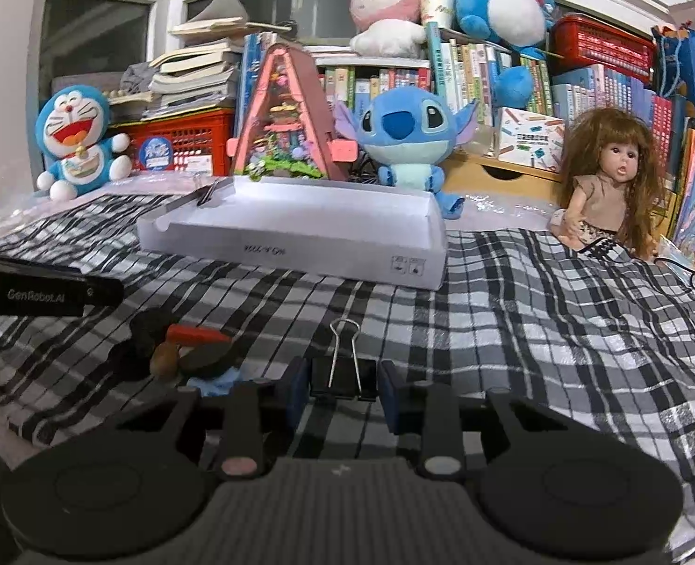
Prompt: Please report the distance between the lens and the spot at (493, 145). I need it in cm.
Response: 53.3

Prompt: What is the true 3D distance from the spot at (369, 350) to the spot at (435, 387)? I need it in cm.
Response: 12.0

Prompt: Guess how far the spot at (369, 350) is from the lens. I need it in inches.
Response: 8.3

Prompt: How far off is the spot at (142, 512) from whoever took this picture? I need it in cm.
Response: 3.8

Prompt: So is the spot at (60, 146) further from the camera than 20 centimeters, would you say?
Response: yes

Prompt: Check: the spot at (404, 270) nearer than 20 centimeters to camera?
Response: no

